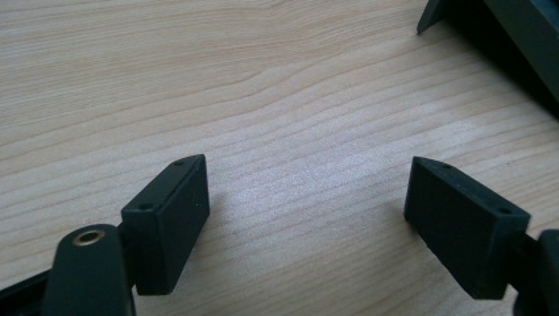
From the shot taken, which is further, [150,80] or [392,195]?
[150,80]

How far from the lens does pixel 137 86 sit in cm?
13.5

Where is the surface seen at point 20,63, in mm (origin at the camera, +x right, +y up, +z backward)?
(-128, 47, -140)

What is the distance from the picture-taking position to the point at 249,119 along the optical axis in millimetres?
127

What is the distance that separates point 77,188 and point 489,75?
0.193m

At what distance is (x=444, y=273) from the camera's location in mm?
97

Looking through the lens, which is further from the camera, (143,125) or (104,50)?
(104,50)

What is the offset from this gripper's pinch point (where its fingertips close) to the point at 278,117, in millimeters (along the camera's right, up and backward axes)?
(-10, 25, -14)

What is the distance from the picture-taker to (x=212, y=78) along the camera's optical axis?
13.8 centimetres

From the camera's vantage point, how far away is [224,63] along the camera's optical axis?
14.3 cm

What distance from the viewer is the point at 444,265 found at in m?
0.075

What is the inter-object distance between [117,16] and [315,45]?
0.112 metres

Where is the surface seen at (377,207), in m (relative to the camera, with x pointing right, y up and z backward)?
(0.037, -0.019, -0.109)

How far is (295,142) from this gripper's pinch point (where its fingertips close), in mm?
16

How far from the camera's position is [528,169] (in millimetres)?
116

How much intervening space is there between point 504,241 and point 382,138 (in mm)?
68

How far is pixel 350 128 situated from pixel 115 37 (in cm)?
13.1

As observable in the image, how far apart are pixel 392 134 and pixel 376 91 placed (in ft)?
0.080

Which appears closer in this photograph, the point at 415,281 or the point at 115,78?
the point at 415,281

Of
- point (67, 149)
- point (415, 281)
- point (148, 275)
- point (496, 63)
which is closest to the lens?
point (148, 275)

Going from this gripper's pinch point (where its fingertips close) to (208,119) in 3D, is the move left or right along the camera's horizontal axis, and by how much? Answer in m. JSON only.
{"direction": "left", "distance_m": 0.041}

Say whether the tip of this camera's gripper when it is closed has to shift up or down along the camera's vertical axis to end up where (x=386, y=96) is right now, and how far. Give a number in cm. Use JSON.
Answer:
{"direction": "up", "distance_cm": 3.6}

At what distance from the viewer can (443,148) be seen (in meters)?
0.121

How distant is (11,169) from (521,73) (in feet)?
0.768

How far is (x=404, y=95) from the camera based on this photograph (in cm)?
13.4

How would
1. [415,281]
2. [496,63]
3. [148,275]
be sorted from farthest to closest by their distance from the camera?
[496,63] > [415,281] > [148,275]

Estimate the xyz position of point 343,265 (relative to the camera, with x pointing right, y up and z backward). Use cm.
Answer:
(2.2, -3.7, -9.9)
